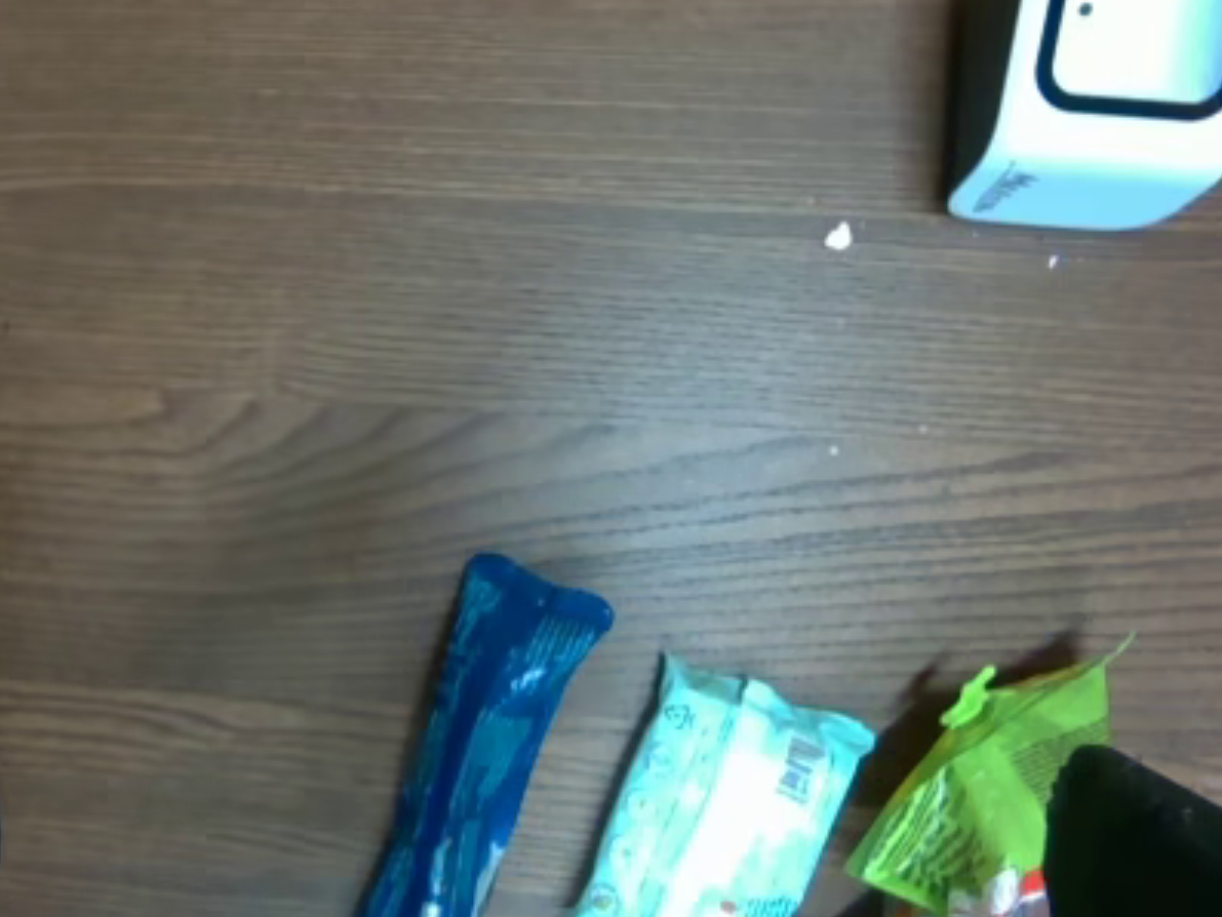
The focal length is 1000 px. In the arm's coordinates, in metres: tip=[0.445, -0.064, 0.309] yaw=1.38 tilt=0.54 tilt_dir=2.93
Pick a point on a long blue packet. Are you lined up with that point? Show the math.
Long blue packet: pixel (534, 626)
Going straight down, the gripper lands at: (493, 602)
Gap right in the picture ~ 0.016 m
Gap up in the picture ~ -0.007 m
Picture right, in the arm's axes = (cos(yaw), sin(yaw)) = (cos(1.38), sin(1.38)) = (0.190, 0.982)
Picture up, in the arm's axes = (-sin(yaw), cos(yaw)) = (-0.982, 0.190)
Move = gap right * picture right + gap up * picture up = 0.016 * (0.190, 0.982) + (-0.007) * (-0.982, 0.190) = (0.010, 0.014) m
New position = tip + move = (0.445, -0.064) + (0.010, 0.014) = (0.455, -0.050) m
Length of the move = sqrt(0.010**2 + 0.014**2) = 0.017 m
Lined up (within 0.02 m)? 0.017 < 0.02, so yes
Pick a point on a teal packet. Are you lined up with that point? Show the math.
Teal packet: pixel (743, 767)
Going straight down, the gripper lands at: (493, 602)
Gap right in the picture ~ 0.095 m
Gap up in the picture ~ -0.059 m
Picture right, in the arm's axes = (cos(yaw), sin(yaw)) = (cos(1.38), sin(1.38)) = (0.190, 0.982)
Picture up, in the arm's axes = (-sin(yaw), cos(yaw)) = (-0.982, 0.190)
Move = gap right * picture right + gap up * picture up = 0.095 * (0.190, 0.982) + (-0.059) * (-0.982, 0.190) = (0.076, 0.082) m
New position = tip + move = (0.445, -0.064) + (0.076, 0.082) = (0.521, 0.018) m
Length of the move = sqrt(0.076**2 + 0.082**2) = 0.112 m
Lined up (within 0.02 m)? 0.112 >= 0.02, so no
